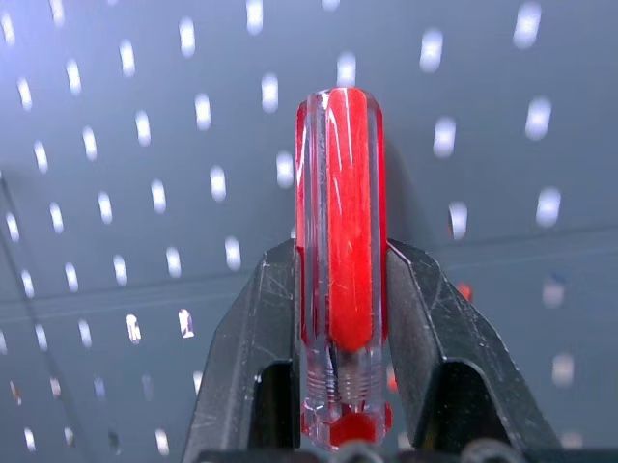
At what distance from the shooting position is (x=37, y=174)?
0.15 metres

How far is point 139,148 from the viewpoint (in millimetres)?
140

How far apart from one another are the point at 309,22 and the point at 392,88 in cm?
3.4

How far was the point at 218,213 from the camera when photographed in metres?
0.14

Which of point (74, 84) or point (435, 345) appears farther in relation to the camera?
point (74, 84)

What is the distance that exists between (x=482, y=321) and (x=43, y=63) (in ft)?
0.56

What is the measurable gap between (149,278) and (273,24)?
10.2cm

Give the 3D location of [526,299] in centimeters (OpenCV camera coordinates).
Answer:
(6.7, 2.1, 11.7)

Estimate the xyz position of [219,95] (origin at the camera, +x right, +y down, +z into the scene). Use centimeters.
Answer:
(-3.0, -4.7, 12.9)

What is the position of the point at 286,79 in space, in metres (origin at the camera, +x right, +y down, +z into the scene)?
(-0.007, -0.050, 0.123)

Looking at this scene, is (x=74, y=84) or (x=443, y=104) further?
(x=74, y=84)

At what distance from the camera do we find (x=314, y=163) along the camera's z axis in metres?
0.09

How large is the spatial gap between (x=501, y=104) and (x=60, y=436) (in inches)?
8.80

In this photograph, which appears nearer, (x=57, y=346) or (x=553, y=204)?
(x=553, y=204)

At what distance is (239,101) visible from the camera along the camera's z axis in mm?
128

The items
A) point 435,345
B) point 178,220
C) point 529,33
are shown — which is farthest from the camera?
point 178,220

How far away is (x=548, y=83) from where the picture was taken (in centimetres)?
10.7

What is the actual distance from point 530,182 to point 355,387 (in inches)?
3.09

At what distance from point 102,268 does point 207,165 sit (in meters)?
0.06

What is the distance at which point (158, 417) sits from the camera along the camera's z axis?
156mm

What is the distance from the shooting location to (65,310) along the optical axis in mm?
161

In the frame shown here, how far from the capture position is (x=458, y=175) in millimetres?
116

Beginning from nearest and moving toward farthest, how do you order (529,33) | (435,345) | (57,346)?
(435,345) < (529,33) < (57,346)
